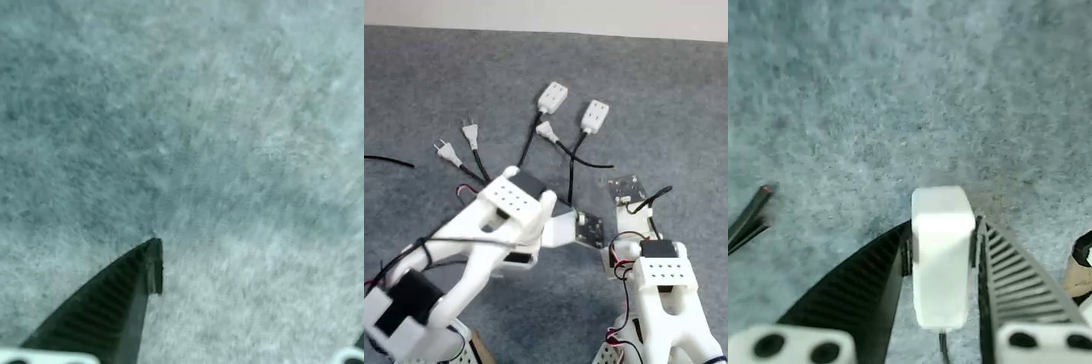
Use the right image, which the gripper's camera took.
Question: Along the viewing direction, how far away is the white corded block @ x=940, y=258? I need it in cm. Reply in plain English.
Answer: From where the picture was taken, the white corded block @ x=940, y=258 is about 12.4 cm away.

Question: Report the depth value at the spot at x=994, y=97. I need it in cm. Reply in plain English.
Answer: The distance between the lens and the spot at x=994, y=97 is 12.8 cm.

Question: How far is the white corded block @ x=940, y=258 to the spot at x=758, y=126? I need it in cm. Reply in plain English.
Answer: The real-world distance between the white corded block @ x=940, y=258 and the spot at x=758, y=126 is approximately 7.9 cm.

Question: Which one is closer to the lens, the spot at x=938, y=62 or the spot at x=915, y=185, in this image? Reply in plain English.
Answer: Looking at the spot at x=938, y=62 and the spot at x=915, y=185, the camera sits closer to the spot at x=938, y=62.

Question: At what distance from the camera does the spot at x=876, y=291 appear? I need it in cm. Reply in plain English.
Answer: The camera is separated from the spot at x=876, y=291 by 9.5 cm.

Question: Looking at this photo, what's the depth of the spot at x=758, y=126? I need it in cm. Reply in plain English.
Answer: From the lens, the spot at x=758, y=126 is about 12.3 cm away.

